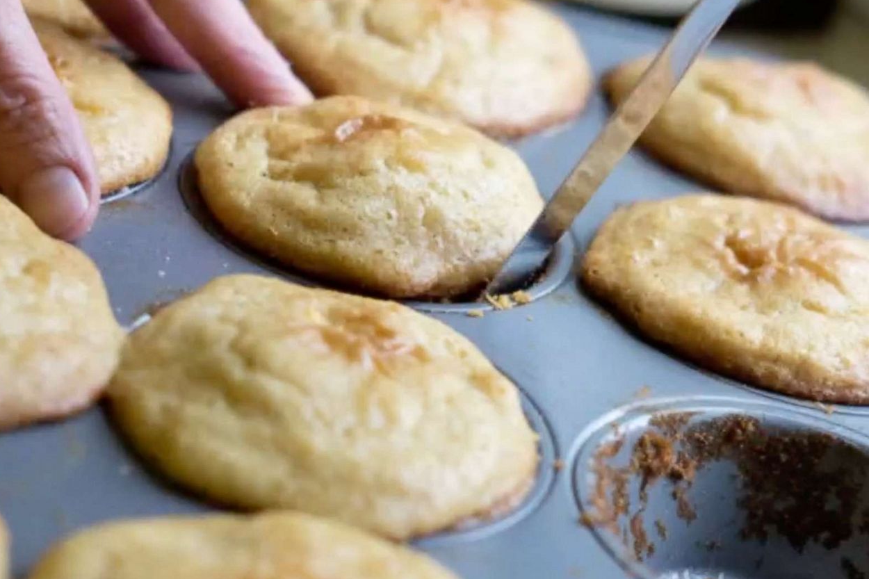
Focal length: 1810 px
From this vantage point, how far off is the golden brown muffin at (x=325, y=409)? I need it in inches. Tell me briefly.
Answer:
12.3 in, roughly.
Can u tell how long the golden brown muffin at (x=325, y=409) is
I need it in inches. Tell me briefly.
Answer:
Around 2.9 in, longest side.
